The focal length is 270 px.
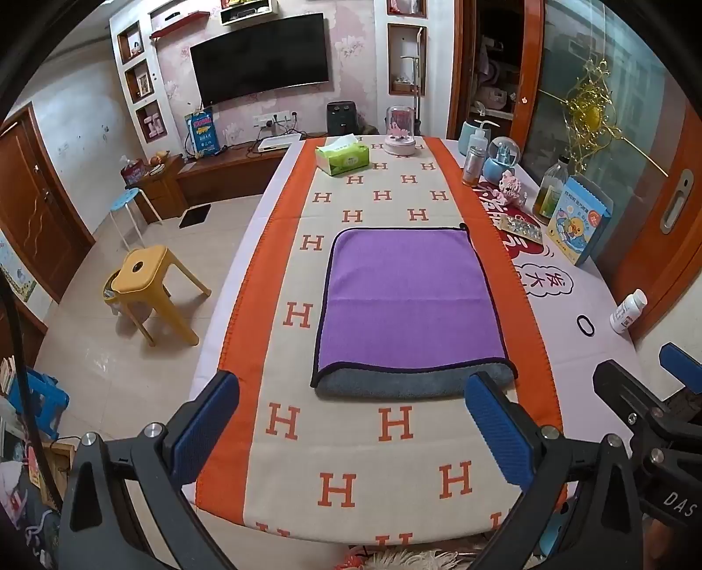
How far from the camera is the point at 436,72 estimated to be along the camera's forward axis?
140.5cm

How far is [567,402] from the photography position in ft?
0.99

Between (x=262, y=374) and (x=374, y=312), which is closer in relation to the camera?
(x=262, y=374)

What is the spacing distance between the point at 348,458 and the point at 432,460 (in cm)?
10.8

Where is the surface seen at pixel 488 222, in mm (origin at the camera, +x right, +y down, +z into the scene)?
(333, -177, 567)

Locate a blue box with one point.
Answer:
(579, 224)

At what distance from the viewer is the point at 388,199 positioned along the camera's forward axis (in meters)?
0.63

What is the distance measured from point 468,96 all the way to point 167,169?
2357 mm

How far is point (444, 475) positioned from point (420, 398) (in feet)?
0.37

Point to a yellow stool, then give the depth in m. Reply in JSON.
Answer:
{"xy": [152, 290], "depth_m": 0.965}

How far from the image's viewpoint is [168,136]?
175.0 centimetres

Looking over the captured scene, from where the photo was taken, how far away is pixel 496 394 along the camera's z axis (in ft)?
0.29

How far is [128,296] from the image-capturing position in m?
0.94

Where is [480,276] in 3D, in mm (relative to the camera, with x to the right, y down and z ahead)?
(244, -37, 460)

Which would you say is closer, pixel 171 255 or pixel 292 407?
pixel 292 407

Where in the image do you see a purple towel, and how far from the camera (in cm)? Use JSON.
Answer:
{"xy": [408, 298], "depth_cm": 44.0}

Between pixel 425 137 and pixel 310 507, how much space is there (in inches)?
45.71

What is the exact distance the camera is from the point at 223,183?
1.96m

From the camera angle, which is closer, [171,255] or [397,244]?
[397,244]

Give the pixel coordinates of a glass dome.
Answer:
(400, 132)

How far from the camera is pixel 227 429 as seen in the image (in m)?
0.32

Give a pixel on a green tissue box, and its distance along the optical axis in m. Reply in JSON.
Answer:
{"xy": [342, 158], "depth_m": 0.690}
